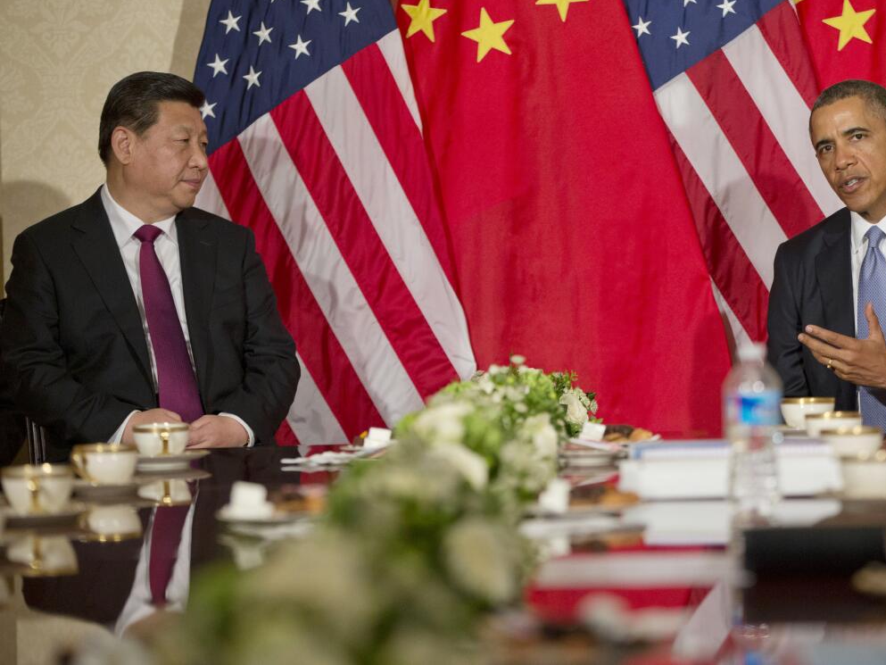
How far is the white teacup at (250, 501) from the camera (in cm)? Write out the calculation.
Endpoints: (219, 512), (275, 512)
Physical span ≈ 6.3 cm
Apparent span = 275 - 219 = 56 px
Focal length ≈ 2460 px
Distance = focal length · physical span / apparent span = 2460 · 6.3 / 56 = 276.8 cm
